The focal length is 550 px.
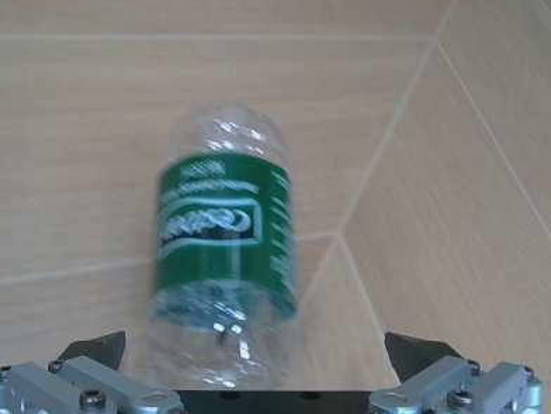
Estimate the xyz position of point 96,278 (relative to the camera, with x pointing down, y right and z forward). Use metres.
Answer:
(0.032, -0.080, 0.239)

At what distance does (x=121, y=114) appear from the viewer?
28.6cm

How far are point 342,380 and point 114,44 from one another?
0.714 ft

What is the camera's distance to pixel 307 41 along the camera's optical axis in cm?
36.4

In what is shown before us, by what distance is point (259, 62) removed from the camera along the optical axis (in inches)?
13.34

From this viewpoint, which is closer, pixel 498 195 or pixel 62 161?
pixel 62 161

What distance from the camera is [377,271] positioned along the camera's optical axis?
294 millimetres

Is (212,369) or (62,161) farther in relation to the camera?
(62,161)

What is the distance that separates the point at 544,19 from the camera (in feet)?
1.580

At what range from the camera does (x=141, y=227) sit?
0.258 meters

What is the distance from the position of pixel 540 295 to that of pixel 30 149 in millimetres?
288

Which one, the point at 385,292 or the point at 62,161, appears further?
the point at 385,292

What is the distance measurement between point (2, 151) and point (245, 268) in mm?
139

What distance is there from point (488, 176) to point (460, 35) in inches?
5.08

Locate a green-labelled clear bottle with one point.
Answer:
(222, 244)

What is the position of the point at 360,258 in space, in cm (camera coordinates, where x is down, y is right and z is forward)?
(2.7, 4.4, 29.5)

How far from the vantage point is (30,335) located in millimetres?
218

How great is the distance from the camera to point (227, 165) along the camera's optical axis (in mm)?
220
